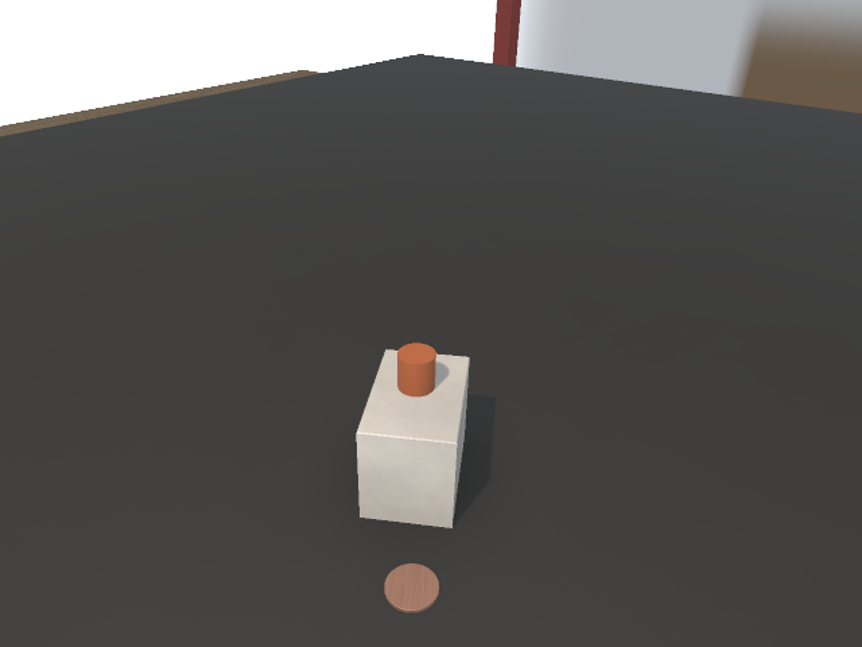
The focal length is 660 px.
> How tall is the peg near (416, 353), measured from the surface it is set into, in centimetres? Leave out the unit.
2
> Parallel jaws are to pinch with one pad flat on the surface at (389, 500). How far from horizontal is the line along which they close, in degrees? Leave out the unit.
0
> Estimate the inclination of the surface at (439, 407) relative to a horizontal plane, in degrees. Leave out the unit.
0
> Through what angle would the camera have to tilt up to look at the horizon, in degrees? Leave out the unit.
31
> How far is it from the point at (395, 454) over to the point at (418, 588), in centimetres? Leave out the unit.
6
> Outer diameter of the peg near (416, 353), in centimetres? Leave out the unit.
2
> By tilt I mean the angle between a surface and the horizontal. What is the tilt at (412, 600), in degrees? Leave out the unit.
0
